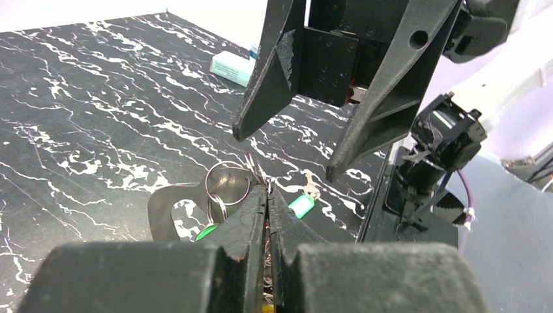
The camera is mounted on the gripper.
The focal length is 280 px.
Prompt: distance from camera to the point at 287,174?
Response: Roughly 420 mm.

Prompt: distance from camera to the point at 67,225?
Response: Roughly 277 mm.

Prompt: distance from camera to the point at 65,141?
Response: Roughly 356 mm.

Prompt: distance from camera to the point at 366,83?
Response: Roughly 188 mm.

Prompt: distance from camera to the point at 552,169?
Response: Roughly 607 mm.

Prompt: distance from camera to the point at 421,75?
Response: Roughly 155 mm.

